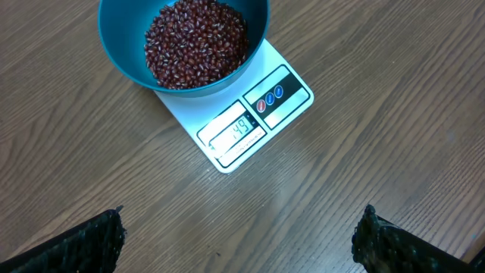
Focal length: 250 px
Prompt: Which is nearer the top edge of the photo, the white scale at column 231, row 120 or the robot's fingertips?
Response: the white scale at column 231, row 120

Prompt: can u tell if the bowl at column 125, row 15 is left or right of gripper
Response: left

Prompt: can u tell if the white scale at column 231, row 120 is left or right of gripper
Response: left

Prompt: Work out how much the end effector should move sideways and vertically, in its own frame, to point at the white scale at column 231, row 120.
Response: left 14mm, down 42mm

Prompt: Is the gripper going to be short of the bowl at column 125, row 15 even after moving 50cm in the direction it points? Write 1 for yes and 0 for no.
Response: 0

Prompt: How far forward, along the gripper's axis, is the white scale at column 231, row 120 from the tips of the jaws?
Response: approx. 207mm

